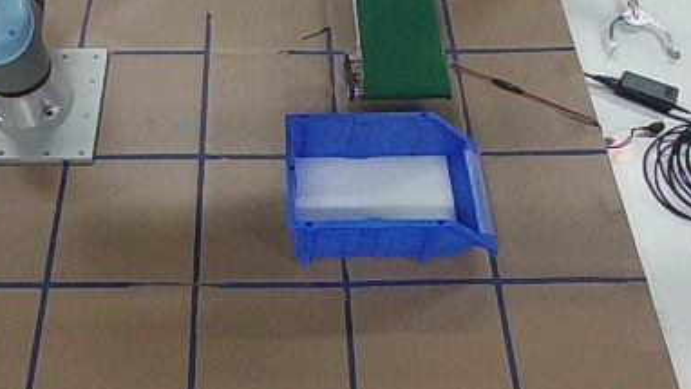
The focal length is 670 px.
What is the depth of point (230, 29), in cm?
131.9
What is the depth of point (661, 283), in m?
1.13
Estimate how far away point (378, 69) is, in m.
1.18
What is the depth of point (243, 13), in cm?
134.6
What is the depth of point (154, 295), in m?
1.05
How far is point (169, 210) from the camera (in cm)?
112.6
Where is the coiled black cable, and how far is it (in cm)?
(666, 161), 125.2 cm
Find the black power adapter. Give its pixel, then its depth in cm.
(637, 87), 132.4 cm
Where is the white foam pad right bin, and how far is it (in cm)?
(324, 187), 111.2 cm
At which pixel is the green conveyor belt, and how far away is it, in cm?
(400, 47), 121.3 cm
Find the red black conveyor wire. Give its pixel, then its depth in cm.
(501, 84), 125.5 cm
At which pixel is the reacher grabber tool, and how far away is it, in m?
(634, 15), 1.427 m
